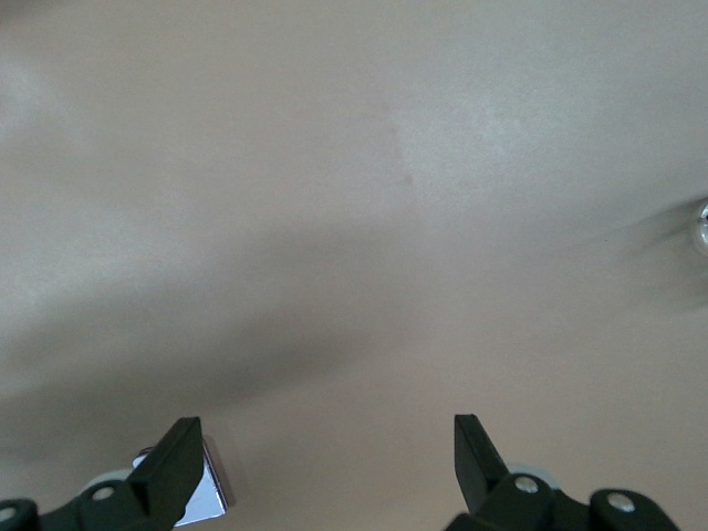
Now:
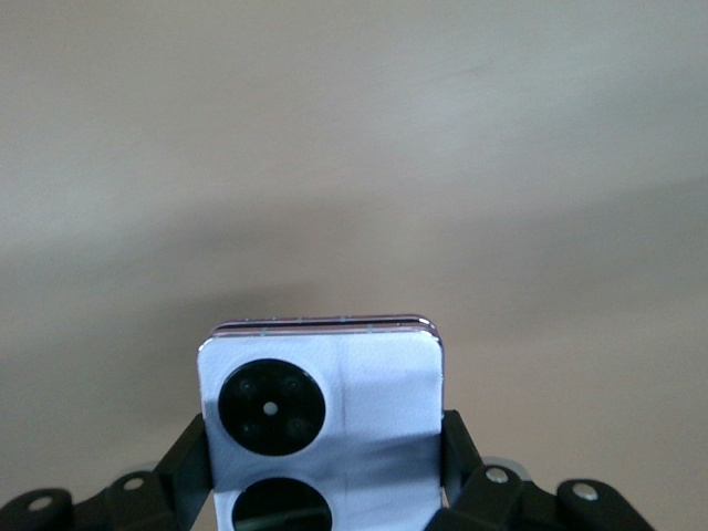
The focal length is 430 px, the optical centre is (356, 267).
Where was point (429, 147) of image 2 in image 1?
[387, 233]
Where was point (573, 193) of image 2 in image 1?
[497, 257]
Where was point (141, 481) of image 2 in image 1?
on the gripper
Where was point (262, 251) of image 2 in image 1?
[274, 313]
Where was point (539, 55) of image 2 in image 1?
[459, 164]
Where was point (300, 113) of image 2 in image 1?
[294, 216]
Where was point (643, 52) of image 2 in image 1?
[534, 156]
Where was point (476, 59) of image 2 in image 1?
[414, 170]
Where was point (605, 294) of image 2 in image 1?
[533, 330]
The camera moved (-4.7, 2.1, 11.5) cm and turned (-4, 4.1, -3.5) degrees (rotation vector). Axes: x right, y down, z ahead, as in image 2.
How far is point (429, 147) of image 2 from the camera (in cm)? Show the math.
Same point in image 1: (387, 233)
Lens distortion: small
With the camera's turn undone = (387, 233) rotated by (4, -4.1, 3.5) degrees = (359, 204)
Shift in x = 359 - 429 = -70 px
Pixels from centre = 359 - 356 = 3 px
Depth = (focal length * move right - pixels from centre * move ahead) / shift = (430 * (-4.7) - 3 * 11.5) / (-70) = (-2021 - 34.5) / (-70) = -2055.5 / (-70) = 29.4 cm
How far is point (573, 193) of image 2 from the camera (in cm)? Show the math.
Same point in image 1: (497, 257)
Lens distortion: small
With the camera's turn undone = (497, 257) rotated by (4, -4.1, 3.5) degrees = (465, 235)
Shift in x = 465 - 573 = -108 px
Pixels from centre = 465 - 356 = 109 px
Depth = (focal length * move right - pixels from centre * move ahead) / shift = (430 * (-4.7) - 109 * 11.5) / (-108) = (-2021 - 1253.5) / (-108) = -3274.5 / (-108) = 30.3 cm
